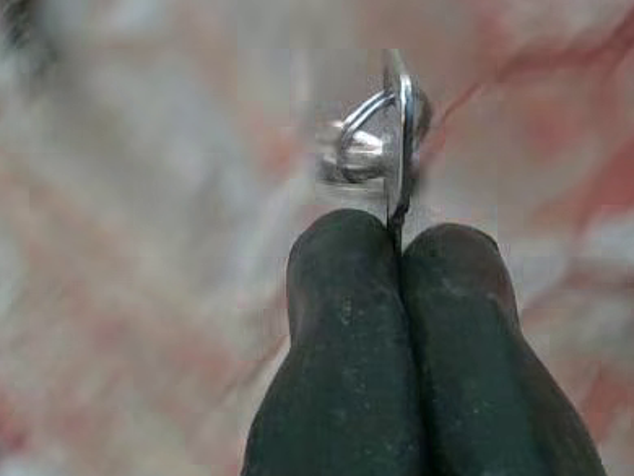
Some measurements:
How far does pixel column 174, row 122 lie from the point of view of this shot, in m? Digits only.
0.35
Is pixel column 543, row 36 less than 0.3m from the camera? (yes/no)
yes
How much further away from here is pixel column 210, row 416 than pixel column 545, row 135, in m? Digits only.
0.26
